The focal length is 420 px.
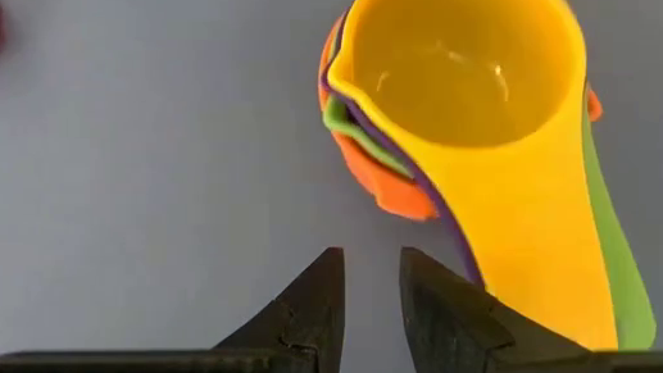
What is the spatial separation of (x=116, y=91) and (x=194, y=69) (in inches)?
1.60

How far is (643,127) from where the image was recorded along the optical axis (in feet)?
0.57

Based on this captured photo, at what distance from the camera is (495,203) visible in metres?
0.11

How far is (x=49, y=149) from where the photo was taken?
201 millimetres

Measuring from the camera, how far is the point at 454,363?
6.7cm

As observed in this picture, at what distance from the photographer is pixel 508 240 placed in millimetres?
107

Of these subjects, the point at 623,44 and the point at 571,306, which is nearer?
the point at 571,306

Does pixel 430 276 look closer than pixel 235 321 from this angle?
Yes

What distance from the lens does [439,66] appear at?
0.16 m

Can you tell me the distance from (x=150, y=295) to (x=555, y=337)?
0.16 metres

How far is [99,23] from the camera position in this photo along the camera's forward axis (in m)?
0.22

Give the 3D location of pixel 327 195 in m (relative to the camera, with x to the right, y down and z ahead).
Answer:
(-0.002, 0.004, 0.179)

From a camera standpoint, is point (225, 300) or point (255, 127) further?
point (255, 127)

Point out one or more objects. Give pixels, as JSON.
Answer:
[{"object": "yellow cup", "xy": [459, 53]}]

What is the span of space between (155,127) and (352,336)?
0.13 metres

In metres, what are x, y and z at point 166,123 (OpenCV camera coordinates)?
(-0.078, -0.030, 0.198)

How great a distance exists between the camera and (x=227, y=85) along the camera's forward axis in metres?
0.20

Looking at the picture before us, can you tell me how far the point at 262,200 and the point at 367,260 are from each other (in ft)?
0.17
